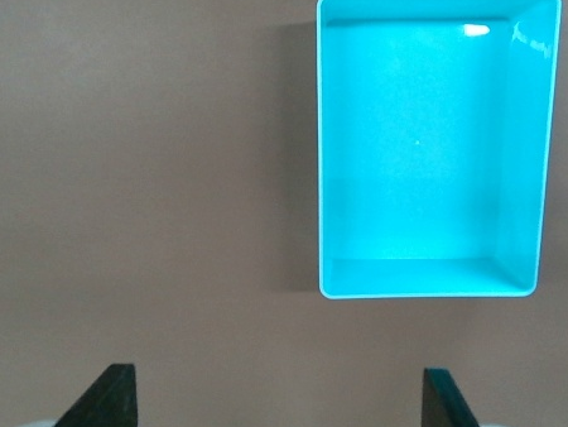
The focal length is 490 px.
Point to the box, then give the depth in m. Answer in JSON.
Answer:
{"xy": [530, 148], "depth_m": 0.518}

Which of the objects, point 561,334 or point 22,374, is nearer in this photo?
point 561,334

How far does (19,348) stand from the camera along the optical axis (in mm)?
696

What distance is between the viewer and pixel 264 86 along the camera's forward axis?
1.939 feet

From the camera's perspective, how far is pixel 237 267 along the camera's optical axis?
25.48 inches

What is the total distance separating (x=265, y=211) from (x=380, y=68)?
22.6 centimetres

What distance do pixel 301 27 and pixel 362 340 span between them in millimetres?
411

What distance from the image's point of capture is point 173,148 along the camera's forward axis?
61.6 centimetres

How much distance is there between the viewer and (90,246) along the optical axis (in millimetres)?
654

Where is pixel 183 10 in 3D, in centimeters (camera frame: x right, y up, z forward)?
(-11.8, 23.9, 57.7)

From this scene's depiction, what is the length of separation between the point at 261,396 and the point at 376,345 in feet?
0.58

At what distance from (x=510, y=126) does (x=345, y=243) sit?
9.76 inches

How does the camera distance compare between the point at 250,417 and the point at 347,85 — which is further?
the point at 250,417

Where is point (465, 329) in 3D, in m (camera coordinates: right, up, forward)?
(0.245, -0.156, 0.647)

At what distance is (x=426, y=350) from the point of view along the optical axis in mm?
657

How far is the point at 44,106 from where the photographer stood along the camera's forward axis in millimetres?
615

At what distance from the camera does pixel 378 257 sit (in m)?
0.63

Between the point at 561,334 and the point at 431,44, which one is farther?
the point at 561,334
